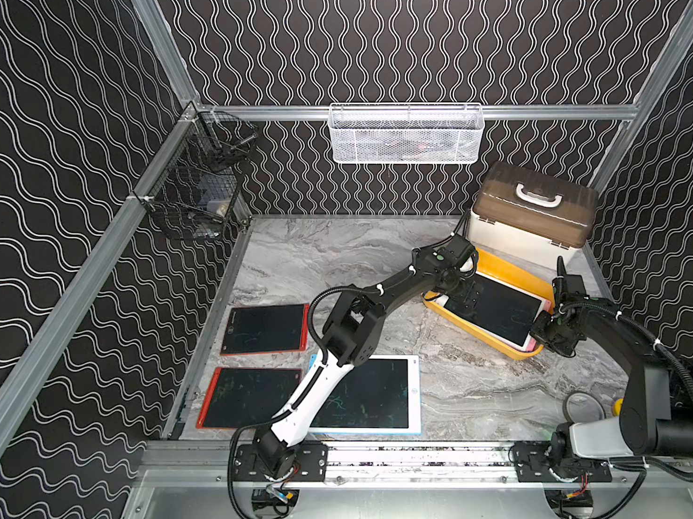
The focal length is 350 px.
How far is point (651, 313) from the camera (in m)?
0.916
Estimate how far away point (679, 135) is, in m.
0.825
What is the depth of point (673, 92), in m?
0.851
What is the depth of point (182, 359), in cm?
91.6
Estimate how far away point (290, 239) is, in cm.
116.3
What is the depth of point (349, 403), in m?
0.834
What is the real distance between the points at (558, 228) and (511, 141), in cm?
29.8
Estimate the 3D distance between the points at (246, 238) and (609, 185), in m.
1.193
